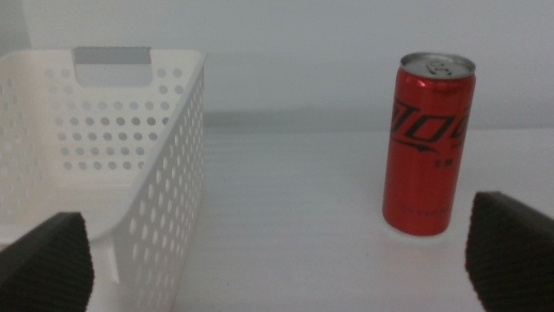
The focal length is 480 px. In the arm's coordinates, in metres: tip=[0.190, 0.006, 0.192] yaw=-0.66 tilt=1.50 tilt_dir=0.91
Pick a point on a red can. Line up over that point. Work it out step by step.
Red can: at (429, 146)
Where the gripper would land: below the image
Gap right in the image ≈ 0.122 m
Gap up in the image ≈ 0.220 m
Image right, in the arm's axes = (cos(yaw), sin(yaw)) = (cos(-0.66), sin(-0.66)) = (0.790, -0.613)
Image up, in the arm's axes = (-sin(yaw), cos(yaw)) = (0.613, 0.790)
Move = gap right × image right + gap up × image up = 0.122 × (0.790, -0.613) + 0.220 × (0.613, 0.790) = (0.231, 0.099) m
New position = tip + move = (0.190, 0.006) + (0.231, 0.099) = (0.421, 0.105) m
Length of the move = √(0.231² + 0.099²) = 0.251 m
Lined up already (within 0.02 m)? 0.251 ≥ 0.02, so no
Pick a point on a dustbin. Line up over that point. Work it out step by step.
Dustbin: at (77, 141)
Where the gripper would land: below the image
Gap right in the image ≈ -0.179 m
Gap up in the image ≈ 0.317 m
Image right, in the arm's axes = (cos(yaw), sin(yaw)) = (cos(-0.66), sin(-0.66)) = (0.790, -0.613)
Image up, in the arm's axes = (-sin(yaw), cos(yaw)) = (0.613, 0.790)
Move = gap right × image right + gap up × image up = -0.179 × (0.790, -0.613) + 0.317 × (0.613, 0.790) = (0.053, 0.360) m
New position = tip + move = (0.190, 0.006) + (0.053, 0.360) = (0.243, 0.366) m
Length of the move = √(0.053² + 0.360²) = 0.364 m
Lined up already (within 0.02 m)? 0.364 ≥ 0.02, so no
